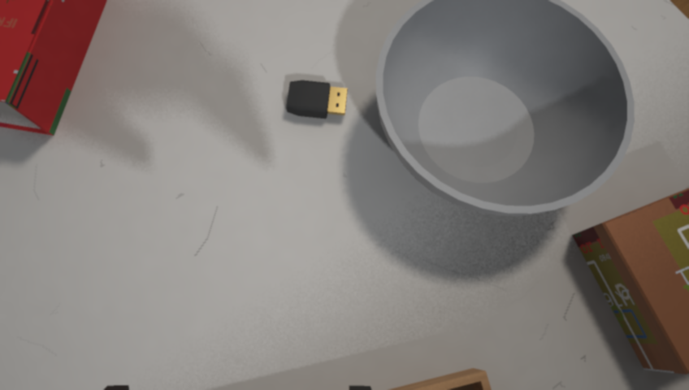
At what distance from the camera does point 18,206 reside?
8.23 inches

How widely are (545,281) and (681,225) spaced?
0.06m

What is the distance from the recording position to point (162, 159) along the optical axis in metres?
0.22

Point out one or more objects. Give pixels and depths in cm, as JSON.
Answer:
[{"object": "plug", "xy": [315, 99], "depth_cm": 22.1}, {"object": "box", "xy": [647, 278], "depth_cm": 18.4}, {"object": "bowl", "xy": [504, 103], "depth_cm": 23.1}]

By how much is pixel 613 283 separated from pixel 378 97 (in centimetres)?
13.2

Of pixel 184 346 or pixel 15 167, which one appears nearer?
pixel 184 346

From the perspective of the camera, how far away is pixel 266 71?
0.772 ft

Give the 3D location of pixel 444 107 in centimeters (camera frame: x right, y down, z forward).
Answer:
(5.1, -4.5, 22.9)

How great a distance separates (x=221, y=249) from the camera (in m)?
0.21

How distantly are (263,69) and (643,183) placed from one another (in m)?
0.20

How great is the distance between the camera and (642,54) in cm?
24.8

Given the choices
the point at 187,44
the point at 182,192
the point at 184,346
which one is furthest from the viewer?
the point at 187,44

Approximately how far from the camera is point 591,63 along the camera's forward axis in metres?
0.21

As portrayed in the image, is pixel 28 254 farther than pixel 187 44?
No

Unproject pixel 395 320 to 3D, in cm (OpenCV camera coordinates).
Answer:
(2.3, 5.6, 20.0)

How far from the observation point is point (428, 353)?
0.20 metres

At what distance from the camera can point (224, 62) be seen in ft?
0.77
